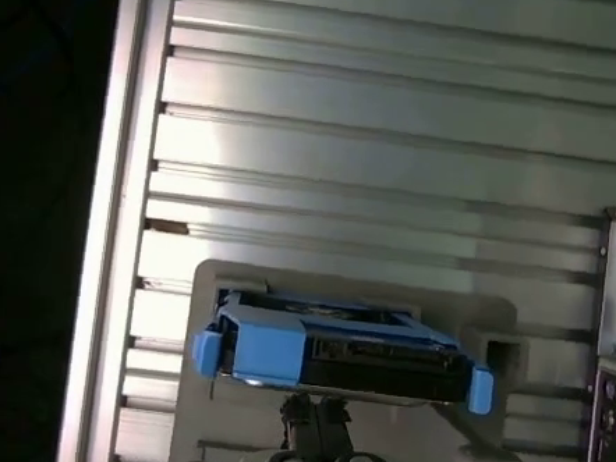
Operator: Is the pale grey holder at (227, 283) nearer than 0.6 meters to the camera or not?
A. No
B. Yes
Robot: B. Yes
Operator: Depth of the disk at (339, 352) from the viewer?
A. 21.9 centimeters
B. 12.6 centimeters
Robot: A. 21.9 centimeters
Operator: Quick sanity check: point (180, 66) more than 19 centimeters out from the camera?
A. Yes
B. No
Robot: A. Yes
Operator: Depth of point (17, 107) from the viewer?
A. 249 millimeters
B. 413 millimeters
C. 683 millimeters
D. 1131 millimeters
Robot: D. 1131 millimeters
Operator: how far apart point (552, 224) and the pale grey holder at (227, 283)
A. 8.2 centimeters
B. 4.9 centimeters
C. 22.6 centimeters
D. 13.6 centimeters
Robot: C. 22.6 centimeters
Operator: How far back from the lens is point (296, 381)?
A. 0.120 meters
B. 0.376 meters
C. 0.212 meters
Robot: C. 0.212 meters
